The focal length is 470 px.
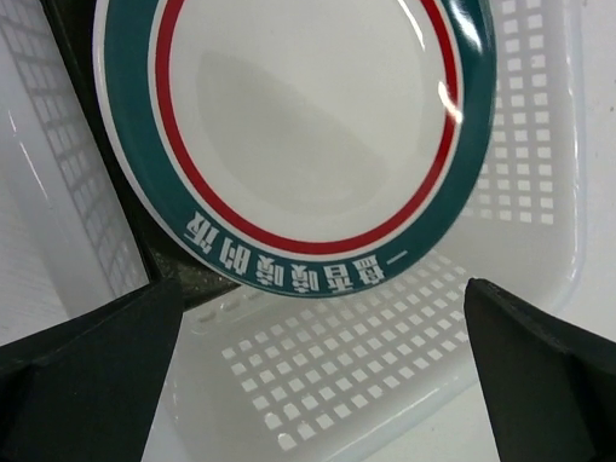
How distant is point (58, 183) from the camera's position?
0.480 feet

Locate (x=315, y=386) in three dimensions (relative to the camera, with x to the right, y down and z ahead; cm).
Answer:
(0.4, 7.9, 24.0)

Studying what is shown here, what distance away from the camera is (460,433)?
400 mm

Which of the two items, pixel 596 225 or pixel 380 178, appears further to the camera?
pixel 596 225

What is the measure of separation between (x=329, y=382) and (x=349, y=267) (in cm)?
6.4

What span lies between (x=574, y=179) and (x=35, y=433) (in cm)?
26.3

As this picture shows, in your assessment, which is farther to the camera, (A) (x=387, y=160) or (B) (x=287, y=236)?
(A) (x=387, y=160)

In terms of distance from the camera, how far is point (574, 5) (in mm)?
223

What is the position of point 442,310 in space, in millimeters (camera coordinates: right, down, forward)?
(79, 47, 274)

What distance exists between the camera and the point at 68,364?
91mm

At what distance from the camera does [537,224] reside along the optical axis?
275mm

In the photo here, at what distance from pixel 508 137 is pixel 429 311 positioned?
0.113 m

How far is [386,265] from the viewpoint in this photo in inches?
9.00

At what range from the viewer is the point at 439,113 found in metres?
0.239

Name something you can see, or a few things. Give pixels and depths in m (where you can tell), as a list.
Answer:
- plastic bin [531, 180]: 0.269 m
- green-and-red-rimmed plate [303, 96]

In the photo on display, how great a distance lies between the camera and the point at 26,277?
0.232 metres

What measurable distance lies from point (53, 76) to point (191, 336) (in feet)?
0.499

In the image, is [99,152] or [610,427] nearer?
[610,427]
